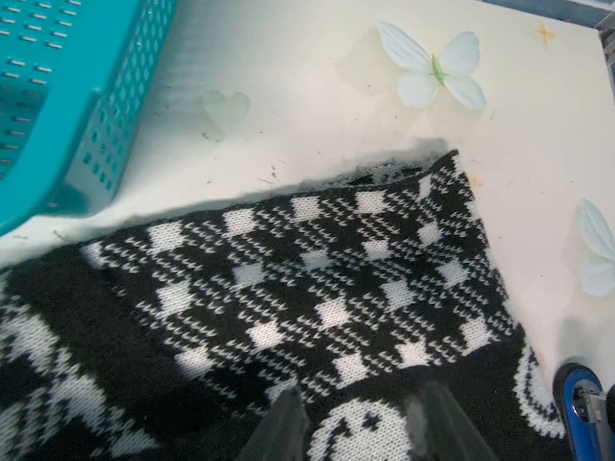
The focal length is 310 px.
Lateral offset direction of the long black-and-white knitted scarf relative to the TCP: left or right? left
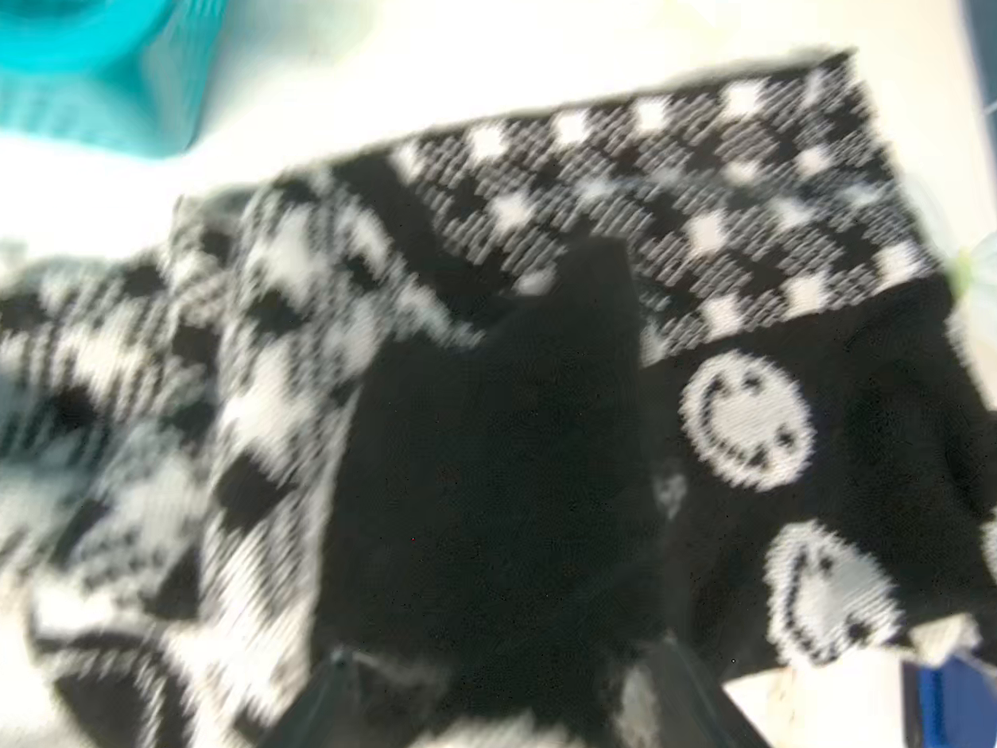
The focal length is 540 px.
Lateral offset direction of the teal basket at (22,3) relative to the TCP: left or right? left
